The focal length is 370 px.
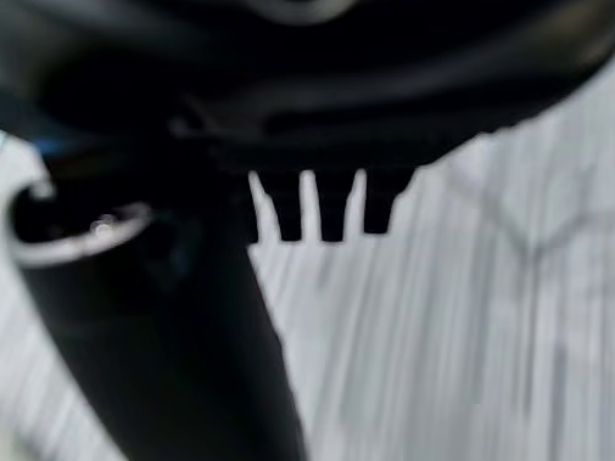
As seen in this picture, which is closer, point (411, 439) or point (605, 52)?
point (605, 52)

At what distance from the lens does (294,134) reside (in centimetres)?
6.0

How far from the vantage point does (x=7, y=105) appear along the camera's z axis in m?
0.053

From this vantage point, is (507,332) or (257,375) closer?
(257,375)

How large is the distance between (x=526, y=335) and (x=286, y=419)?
0.563 metres

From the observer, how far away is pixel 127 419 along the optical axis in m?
0.064

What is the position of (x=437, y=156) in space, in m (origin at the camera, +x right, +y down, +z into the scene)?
(0.026, -0.015, 0.072)

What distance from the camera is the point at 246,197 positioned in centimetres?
8.7

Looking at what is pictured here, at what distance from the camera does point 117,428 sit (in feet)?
0.215

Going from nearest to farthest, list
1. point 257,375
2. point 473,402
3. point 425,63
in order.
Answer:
point 425,63, point 257,375, point 473,402

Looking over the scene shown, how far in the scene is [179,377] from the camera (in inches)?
2.45

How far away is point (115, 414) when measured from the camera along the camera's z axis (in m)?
0.064

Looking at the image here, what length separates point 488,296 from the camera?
0.591m

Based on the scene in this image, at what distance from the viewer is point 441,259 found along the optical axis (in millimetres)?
680

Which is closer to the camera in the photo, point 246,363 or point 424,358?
point 246,363

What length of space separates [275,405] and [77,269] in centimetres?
4.9

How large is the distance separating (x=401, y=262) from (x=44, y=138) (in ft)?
2.388

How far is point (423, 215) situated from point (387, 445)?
433 millimetres

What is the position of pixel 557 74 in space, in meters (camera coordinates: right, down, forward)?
(0.040, -0.025, 0.058)

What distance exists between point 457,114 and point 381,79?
0.015 m

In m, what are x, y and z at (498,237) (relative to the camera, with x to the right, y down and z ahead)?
(0.333, 0.013, 0.624)

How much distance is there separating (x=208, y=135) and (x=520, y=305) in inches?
24.23

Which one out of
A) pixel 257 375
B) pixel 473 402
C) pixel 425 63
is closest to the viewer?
pixel 425 63
